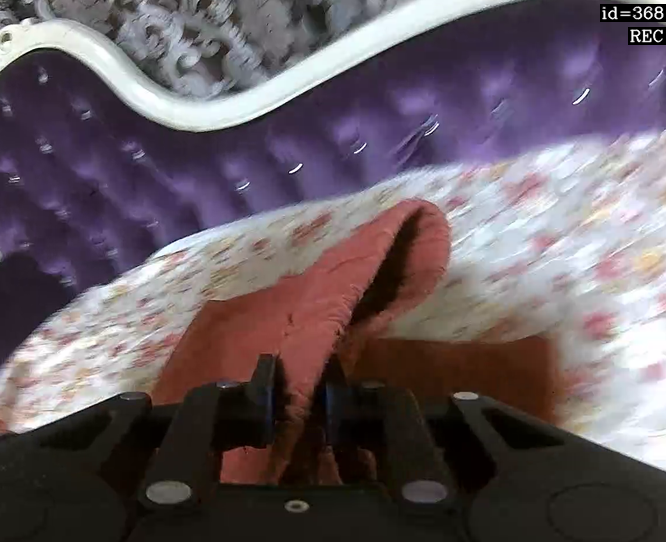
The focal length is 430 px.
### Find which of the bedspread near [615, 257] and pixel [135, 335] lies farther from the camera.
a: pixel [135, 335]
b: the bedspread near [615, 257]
a: pixel [135, 335]

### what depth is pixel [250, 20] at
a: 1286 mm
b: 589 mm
b: 589 mm

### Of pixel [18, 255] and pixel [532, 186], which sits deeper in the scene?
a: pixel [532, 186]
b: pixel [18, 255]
b: pixel [18, 255]

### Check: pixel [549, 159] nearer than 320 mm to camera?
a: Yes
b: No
b: No

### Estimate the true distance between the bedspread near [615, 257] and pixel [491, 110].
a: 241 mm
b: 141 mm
a: 241 mm

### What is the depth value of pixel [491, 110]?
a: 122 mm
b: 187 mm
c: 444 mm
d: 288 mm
c: 444 mm

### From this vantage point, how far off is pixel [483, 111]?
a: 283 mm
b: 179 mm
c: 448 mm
c: 448 mm

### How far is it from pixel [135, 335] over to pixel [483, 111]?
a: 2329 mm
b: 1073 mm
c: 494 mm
c: 494 mm

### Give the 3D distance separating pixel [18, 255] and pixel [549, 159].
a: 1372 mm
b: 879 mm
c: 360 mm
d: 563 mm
b: 879 mm

